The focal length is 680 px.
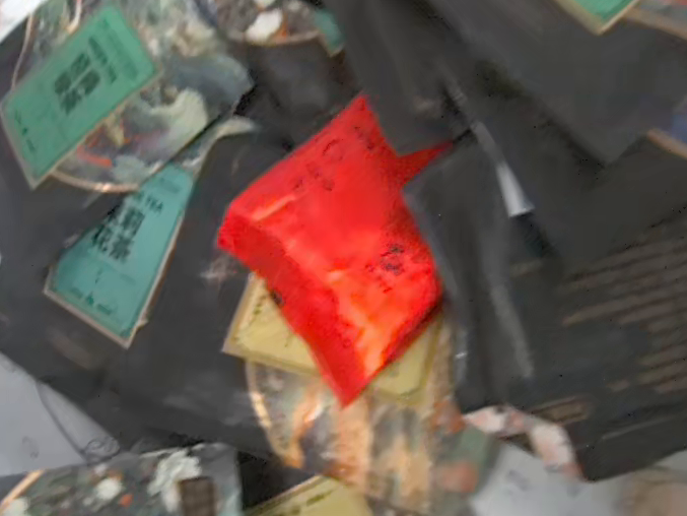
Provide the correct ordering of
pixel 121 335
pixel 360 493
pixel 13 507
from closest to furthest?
1. pixel 13 507
2. pixel 360 493
3. pixel 121 335

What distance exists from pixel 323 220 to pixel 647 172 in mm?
73

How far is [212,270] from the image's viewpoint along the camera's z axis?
0.604 ft

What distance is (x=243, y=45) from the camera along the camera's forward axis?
0.201 m

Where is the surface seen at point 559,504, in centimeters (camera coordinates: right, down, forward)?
(5.1, 5.4, 15.6)

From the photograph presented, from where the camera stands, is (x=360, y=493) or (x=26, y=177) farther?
(x=26, y=177)

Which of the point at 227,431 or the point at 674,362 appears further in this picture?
the point at 227,431

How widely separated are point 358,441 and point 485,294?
4.5 cm

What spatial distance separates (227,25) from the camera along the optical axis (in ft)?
0.671

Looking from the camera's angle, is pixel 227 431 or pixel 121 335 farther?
pixel 121 335

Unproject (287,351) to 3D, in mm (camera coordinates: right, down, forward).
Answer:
(-14, 23, 171)

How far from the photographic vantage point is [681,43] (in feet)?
0.478

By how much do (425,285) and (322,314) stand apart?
0.026 m

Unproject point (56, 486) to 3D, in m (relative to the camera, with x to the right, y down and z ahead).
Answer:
(-0.061, 0.046, 0.147)

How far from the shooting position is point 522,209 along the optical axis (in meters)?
0.149

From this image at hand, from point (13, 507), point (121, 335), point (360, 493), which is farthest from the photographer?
point (121, 335)

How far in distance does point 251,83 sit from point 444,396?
0.100 meters

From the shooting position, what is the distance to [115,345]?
0.196 m

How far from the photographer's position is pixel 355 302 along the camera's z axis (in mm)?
157

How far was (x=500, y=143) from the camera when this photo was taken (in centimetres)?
15.1

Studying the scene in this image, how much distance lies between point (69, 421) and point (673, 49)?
0.182m

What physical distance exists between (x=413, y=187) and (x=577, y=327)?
0.150 ft

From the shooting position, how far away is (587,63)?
0.145 m
